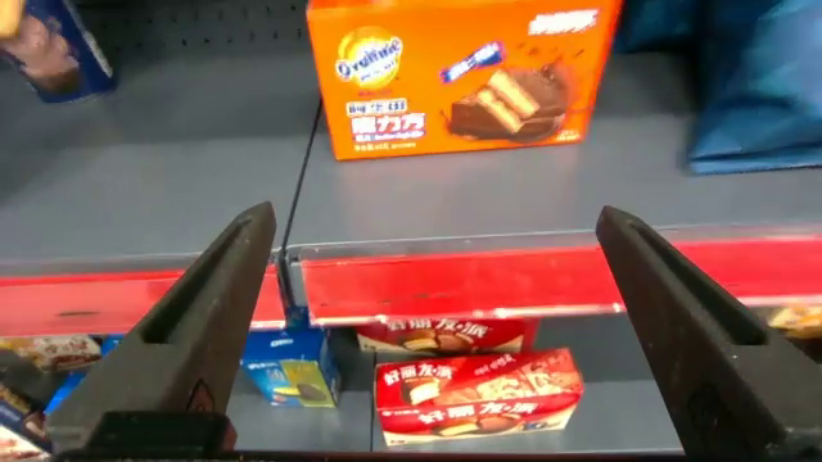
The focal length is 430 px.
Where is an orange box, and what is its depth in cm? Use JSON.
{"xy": [457, 75], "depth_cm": 28.5}
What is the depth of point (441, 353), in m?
0.606
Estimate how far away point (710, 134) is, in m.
0.284
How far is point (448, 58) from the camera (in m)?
0.277
